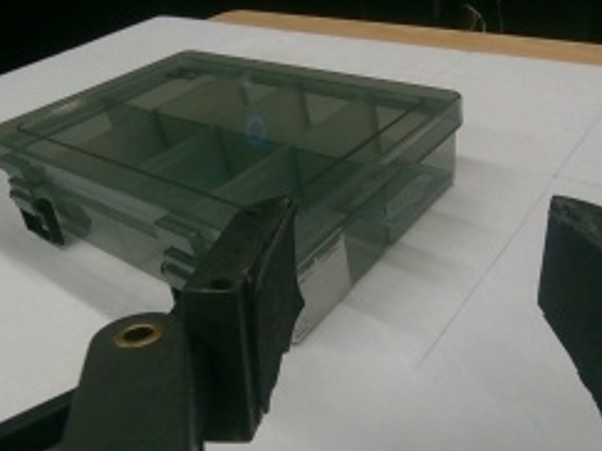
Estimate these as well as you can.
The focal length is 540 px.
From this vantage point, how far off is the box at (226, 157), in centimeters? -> Around 27.1 centimeters
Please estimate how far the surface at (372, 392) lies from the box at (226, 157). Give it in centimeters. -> Around 14.3 centimeters
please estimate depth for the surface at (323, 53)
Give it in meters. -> Around 0.460 meters
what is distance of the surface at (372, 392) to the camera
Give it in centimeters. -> Around 17.4 centimeters
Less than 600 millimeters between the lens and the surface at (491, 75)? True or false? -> True
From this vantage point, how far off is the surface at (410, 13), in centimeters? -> Around 192.2 centimeters
